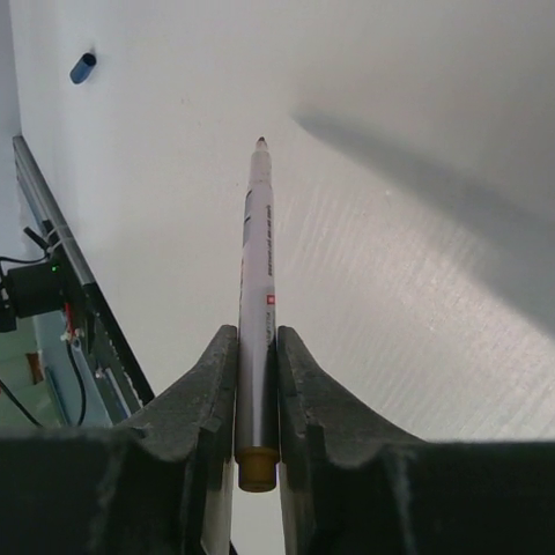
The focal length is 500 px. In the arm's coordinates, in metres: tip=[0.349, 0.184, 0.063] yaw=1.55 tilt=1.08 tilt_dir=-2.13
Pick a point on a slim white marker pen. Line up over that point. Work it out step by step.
Slim white marker pen: pixel (257, 231)
Going straight down, the gripper lands at: (388, 293)
Offset right in the picture ≈ -0.017 m
Offset up in the picture ≈ 0.026 m
Picture right, in the arm's axes = (cos(yaw), sin(yaw)) = (cos(1.55), sin(1.55)) = (0.021, 1.000)
Picture up, in the arm's axes = (-sin(yaw), cos(yaw)) = (-1.000, 0.021)
Move = offset right × picture right + offset up × picture up = -0.017 × (0.021, 1.000) + 0.026 × (-1.000, 0.021) = (-0.026, -0.016) m
Goal = tip + move = (0.349, 0.184) + (-0.026, -0.016) = (0.323, 0.168) m
Length of the move = √((-0.026)² + (-0.016)²) = 0.031 m
Lined up before the move (within 0.02 m)? 0.031 ≥ 0.02, so no
